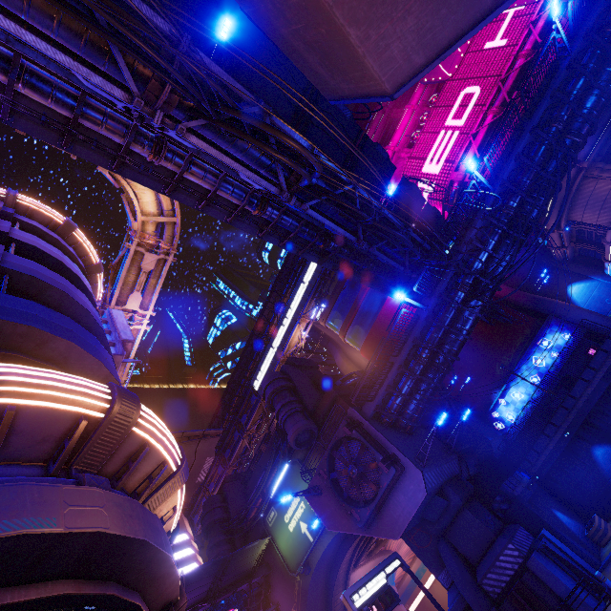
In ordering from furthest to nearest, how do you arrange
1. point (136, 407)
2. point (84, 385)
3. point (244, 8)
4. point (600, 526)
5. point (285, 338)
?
point (285, 338) > point (600, 526) > point (244, 8) > point (136, 407) > point (84, 385)

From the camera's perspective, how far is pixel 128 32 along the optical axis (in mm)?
5656

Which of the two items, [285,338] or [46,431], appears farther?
[285,338]

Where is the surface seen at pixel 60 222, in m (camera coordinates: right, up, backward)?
(-11.52, 3.89, -14.38)

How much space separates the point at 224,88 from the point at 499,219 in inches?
625

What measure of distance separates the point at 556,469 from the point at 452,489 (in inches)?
449

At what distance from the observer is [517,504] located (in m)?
19.0

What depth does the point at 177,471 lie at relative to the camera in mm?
6508

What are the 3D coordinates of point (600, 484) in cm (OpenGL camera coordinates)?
(2033, -1231, -2102)

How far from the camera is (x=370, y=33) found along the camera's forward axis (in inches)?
276

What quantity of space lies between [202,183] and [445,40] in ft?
31.7

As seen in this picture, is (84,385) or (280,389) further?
(280,389)

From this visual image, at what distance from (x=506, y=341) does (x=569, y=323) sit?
553 centimetres

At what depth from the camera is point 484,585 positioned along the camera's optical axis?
51.6 ft

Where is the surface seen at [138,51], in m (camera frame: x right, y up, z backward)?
(-4.04, 6.17, -7.41)

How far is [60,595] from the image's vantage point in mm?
3473

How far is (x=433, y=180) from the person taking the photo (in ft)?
106

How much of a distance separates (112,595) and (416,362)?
17.9 metres

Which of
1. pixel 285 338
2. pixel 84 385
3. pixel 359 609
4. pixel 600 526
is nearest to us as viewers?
pixel 84 385

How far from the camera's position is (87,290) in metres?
12.1

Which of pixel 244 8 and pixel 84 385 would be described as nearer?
pixel 84 385

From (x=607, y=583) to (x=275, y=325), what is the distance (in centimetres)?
4832

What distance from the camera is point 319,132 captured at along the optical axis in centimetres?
1673
